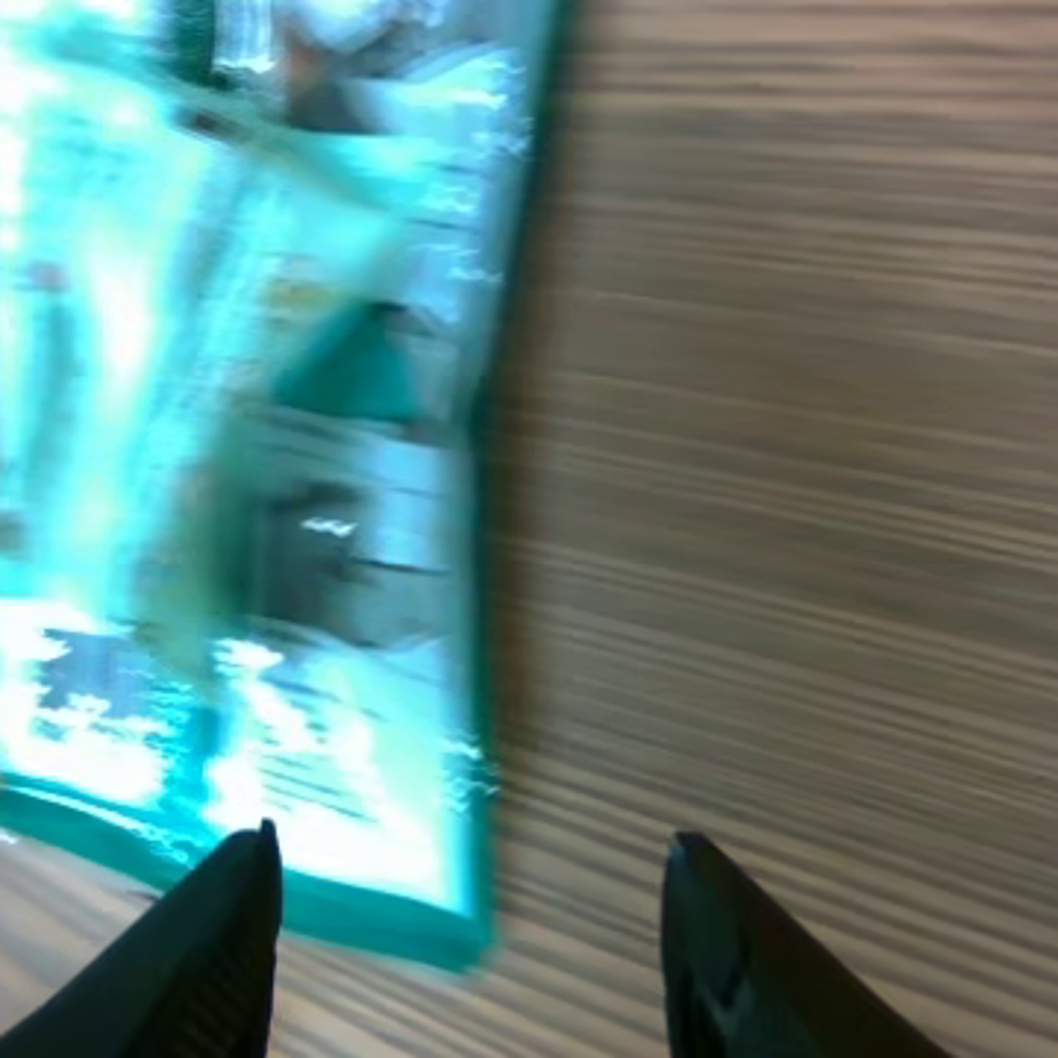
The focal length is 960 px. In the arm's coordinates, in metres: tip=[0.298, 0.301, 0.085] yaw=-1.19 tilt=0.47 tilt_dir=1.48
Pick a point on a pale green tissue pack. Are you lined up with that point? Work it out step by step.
Pale green tissue pack: at (260, 656)
Spot straight below the gripper: (679, 611)
Error right in the picture: about -0.089 m
Error up in the picture: about -0.019 m
Picture right, in the arm's axes = (cos(yaw), sin(yaw)) = (cos(-1.19), sin(-1.19)) = (0.372, -0.928)
Picture up, in the arm's axes = (-sin(yaw), cos(yaw)) = (0.928, 0.372)
Move = error right * picture right + error up * picture up = -0.089 * (0.372, -0.928) + (-0.019) * (0.928, 0.372) = (-0.051, 0.076) m
New position = tip + move = (0.298, 0.301) + (-0.051, 0.076) = (0.247, 0.377) m
Distance to move = sqrt((-0.051)^2 + 0.076^2) = 0.092 m
Lined up (within 0.02 m)? 0.092 >= 0.02, so no
